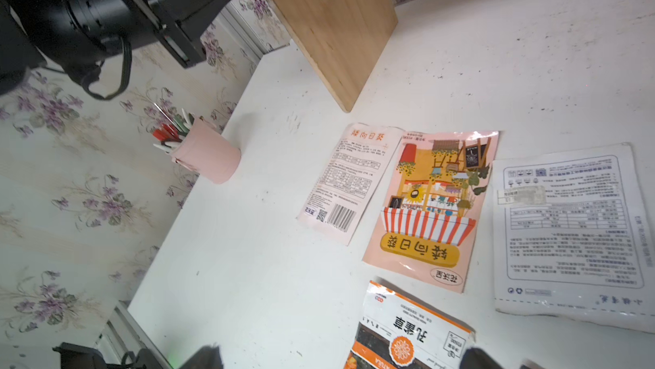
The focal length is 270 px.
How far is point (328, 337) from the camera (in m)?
0.31
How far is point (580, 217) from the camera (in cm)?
23.3
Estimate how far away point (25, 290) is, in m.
0.52
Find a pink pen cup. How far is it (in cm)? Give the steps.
Position in the image: (204, 154)
Edges: (195, 171), (222, 136)
Apparent size = √((222 - 195)² + (171 - 136)²) = 44 px
Real size ≈ 8.7 cm
Distance = focal length × real size / apparent size = 270 × 8.7 / 44 = 53.4 cm
